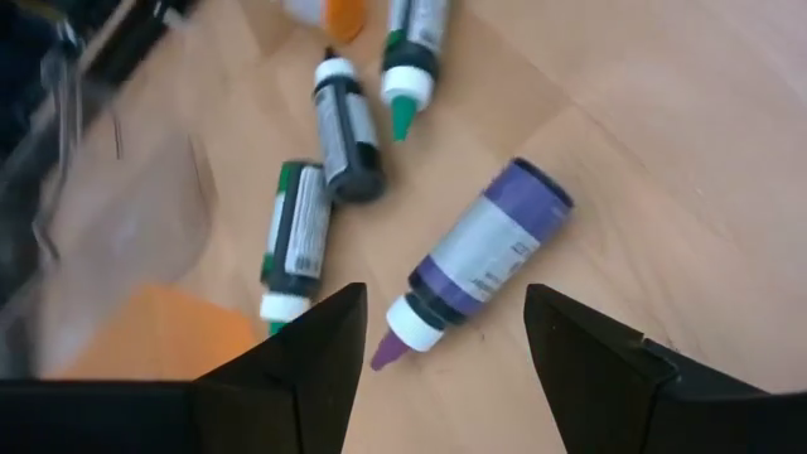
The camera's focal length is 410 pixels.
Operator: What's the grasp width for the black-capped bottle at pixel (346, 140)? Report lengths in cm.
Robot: 3.4cm
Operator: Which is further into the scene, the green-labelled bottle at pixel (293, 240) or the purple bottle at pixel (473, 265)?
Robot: the green-labelled bottle
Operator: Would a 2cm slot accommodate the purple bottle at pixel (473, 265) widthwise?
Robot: no
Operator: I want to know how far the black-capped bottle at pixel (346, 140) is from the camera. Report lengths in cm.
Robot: 23.6cm
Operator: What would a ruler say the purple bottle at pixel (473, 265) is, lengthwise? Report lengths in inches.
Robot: 4.8in
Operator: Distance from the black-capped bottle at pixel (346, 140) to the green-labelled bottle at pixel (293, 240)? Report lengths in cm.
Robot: 6.5cm
